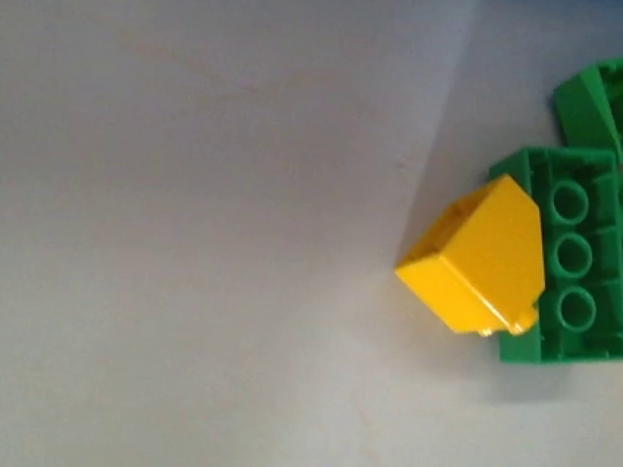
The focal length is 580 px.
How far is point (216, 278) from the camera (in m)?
0.169
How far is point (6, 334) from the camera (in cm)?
15.6
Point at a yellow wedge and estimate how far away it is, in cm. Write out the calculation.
Position in the image: (475, 257)
Edge pixels: (438, 318), (539, 217)
Span in pixels = √((539 − 438)² + (318 − 217)²) = 143 px
Real span ≈ 4.1 cm
Depth = focal length × real span / span in pixels = 580 × 4.1 / 143 = 16.6 cm
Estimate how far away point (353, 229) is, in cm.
17.9
